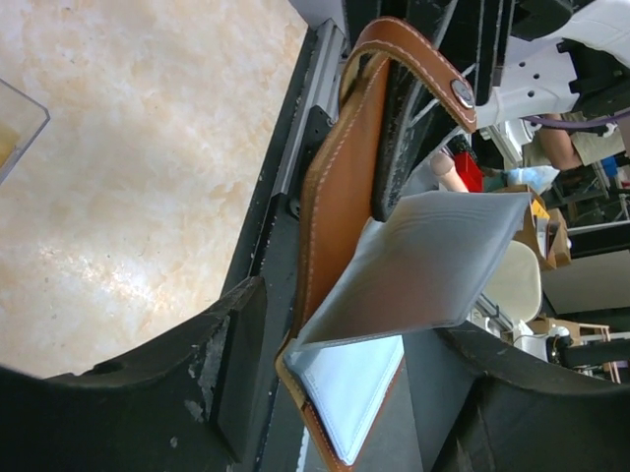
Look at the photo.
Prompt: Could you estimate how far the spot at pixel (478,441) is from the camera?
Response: 63 mm

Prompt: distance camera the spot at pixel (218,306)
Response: 113 mm

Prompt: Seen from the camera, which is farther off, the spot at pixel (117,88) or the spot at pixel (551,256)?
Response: the spot at pixel (551,256)

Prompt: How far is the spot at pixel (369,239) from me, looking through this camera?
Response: 152 mm

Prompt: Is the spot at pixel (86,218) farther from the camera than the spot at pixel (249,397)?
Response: yes

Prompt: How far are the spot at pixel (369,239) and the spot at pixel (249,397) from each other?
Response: 68 mm

